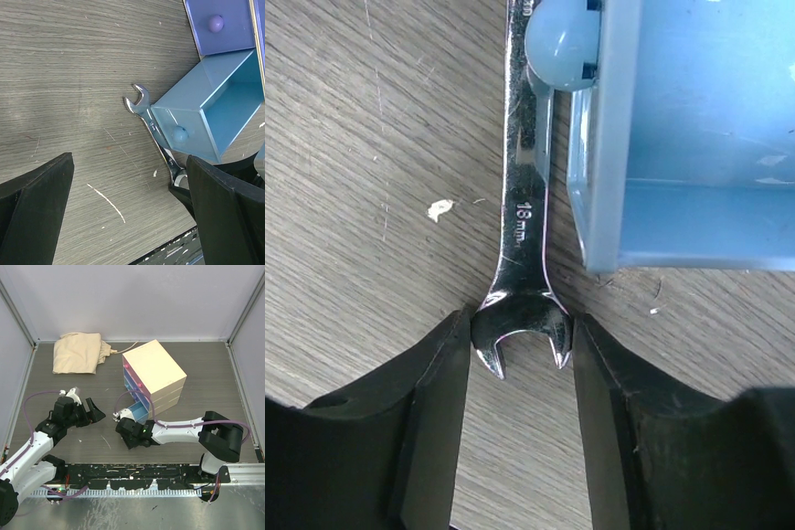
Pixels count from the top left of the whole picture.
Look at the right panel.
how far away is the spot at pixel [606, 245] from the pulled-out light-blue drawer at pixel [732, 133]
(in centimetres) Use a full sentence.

A straight line from the pulled-out light-blue drawer at pixel [732, 133] to the spot at pixel [606, 245] would be 8.9 cm long.

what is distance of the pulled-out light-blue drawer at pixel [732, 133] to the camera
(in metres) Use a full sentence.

Measured from the camera, the pulled-out light-blue drawer at pixel [732, 133] is 0.128 m away.

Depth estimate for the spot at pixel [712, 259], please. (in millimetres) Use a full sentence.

The distance between the lens and the spot at pixel [712, 259] is 68 mm.

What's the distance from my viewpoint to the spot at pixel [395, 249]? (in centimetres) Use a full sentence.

Along the camera's viewing axis, the spot at pixel [395, 249] is 14.3 cm out.

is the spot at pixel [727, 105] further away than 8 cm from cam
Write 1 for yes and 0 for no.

1

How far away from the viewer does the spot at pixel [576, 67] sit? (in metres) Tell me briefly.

The depth of the spot at pixel [576, 67] is 0.086 m.

